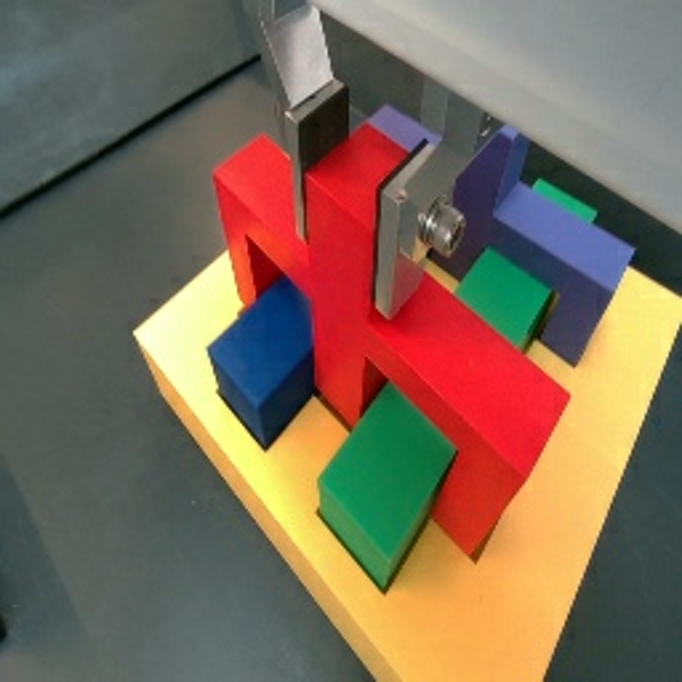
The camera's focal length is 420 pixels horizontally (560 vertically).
Need depth of the point at (286, 110) from the camera. (Unit: cm) Reply in plain English.
I'd estimate 12.9 cm.
How much distance lies between the point at (102, 600) and the point at (472, 379), point to point in cm? Reply in plain English.
It's about 21.1 cm.
Distance from camera: which is greater, the point at (49, 552) or the point at (400, 342)? Reply in plain English.
The point at (49, 552) lies farther out.
